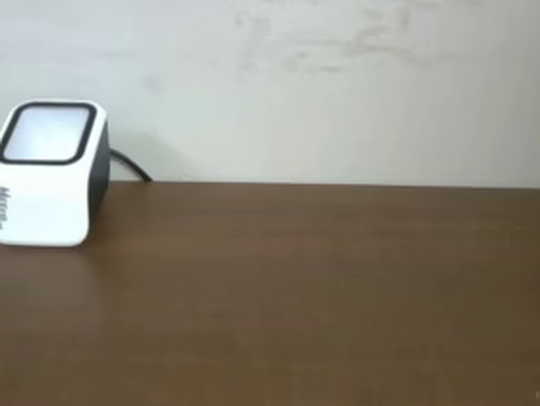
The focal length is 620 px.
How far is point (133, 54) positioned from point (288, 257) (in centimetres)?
24.6

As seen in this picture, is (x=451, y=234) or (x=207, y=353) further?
(x=451, y=234)

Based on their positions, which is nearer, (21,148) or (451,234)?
(21,148)

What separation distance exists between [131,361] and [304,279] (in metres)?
0.153

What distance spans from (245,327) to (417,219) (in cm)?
23.3

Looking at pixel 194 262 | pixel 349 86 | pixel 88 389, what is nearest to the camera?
pixel 88 389

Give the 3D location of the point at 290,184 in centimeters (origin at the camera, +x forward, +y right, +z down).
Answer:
(63.5, 2.0, -1.7)

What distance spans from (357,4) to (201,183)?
0.222 metres

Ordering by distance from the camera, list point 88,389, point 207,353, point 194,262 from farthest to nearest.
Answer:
point 194,262
point 207,353
point 88,389

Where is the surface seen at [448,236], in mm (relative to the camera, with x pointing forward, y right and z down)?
(546, 153, 30)

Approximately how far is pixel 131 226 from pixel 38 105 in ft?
0.453

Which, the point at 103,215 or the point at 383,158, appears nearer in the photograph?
the point at 103,215

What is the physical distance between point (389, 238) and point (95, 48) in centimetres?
32.0

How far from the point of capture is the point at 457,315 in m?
0.436

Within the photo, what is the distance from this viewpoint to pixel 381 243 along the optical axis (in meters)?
0.526

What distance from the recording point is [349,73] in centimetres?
59.7

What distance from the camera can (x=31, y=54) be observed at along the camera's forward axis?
1.889 feet

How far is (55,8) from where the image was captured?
560 millimetres

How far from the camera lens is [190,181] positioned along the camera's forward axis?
0.637 m

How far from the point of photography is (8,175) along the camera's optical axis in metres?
0.478

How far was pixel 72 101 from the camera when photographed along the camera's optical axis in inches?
23.51

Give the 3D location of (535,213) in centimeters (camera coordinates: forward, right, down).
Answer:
(59.5, 24.7, 1.1)

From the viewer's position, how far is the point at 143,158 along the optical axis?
2.049ft
